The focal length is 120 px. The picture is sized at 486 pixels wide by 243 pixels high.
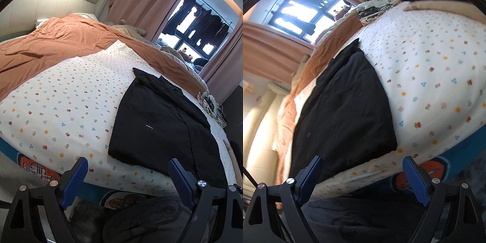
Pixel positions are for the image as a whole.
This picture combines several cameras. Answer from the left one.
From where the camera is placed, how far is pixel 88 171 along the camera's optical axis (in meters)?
0.170

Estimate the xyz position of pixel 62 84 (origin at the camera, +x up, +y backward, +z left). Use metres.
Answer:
(0.089, -0.253, 0.144)

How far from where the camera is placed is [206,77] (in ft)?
4.678

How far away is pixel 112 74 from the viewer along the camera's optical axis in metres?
0.423

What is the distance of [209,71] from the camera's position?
4.430ft

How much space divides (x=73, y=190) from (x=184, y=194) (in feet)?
0.266

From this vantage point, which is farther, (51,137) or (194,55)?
(194,55)

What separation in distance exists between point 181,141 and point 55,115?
306mm

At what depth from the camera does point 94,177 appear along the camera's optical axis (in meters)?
0.176

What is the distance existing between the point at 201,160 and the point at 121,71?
465 millimetres

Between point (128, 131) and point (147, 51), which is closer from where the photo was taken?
point (128, 131)

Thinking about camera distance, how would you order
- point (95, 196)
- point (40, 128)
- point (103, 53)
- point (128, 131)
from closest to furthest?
point (40, 128), point (128, 131), point (95, 196), point (103, 53)

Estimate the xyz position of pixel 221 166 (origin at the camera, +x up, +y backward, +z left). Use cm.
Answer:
(-16.7, -30.6, -37.8)

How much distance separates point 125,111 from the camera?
10.97 inches

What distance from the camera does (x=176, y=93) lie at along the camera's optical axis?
0.586 meters

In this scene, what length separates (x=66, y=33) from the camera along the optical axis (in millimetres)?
517

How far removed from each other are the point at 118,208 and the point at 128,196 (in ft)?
0.240
